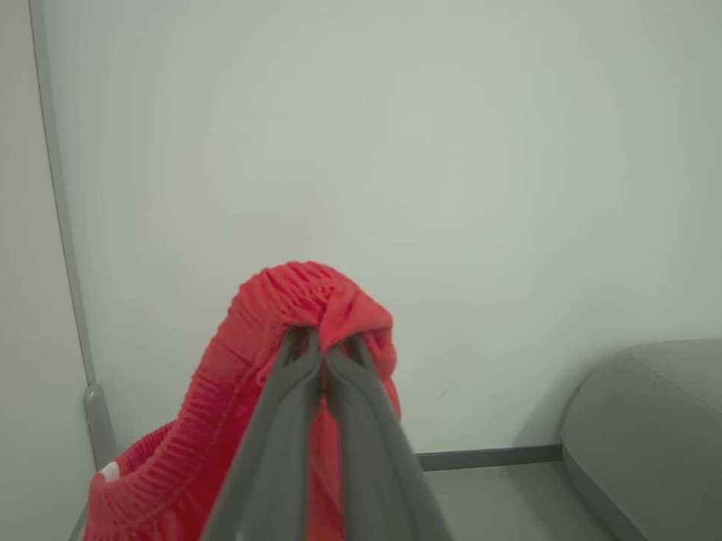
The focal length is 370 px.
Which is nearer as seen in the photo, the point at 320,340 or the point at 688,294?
the point at 320,340

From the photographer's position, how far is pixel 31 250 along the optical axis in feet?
1.26

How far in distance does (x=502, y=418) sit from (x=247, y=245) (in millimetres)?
595

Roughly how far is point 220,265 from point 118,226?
14.8 cm

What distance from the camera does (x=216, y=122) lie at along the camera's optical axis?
0.46m

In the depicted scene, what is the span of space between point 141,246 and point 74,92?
0.693 ft

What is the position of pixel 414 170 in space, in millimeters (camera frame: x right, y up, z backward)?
(78, 145, -541)

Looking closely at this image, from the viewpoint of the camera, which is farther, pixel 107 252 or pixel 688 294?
pixel 688 294

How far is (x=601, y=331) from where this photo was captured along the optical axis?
0.71m

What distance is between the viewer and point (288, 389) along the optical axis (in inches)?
2.93

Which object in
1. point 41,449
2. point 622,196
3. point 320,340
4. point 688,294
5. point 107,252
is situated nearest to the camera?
point 320,340

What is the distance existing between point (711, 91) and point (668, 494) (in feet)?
2.00

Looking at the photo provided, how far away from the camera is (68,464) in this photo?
0.46 metres

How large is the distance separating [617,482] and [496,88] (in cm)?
64.1

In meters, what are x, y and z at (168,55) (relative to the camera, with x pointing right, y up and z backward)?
(-0.239, 0.268, -0.425)

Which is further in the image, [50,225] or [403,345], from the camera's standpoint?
[403,345]

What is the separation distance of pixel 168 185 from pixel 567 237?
0.62 m

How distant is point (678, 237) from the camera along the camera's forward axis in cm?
66.9

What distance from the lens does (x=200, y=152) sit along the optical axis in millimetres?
471

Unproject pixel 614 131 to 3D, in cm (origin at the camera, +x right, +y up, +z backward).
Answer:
(38.7, 21.2, -57.9)

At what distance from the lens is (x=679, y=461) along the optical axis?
524 millimetres

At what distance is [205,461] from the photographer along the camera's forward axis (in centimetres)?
10.7

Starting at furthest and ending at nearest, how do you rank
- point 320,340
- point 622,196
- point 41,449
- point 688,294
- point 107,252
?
1. point 688,294
2. point 622,196
3. point 107,252
4. point 41,449
5. point 320,340
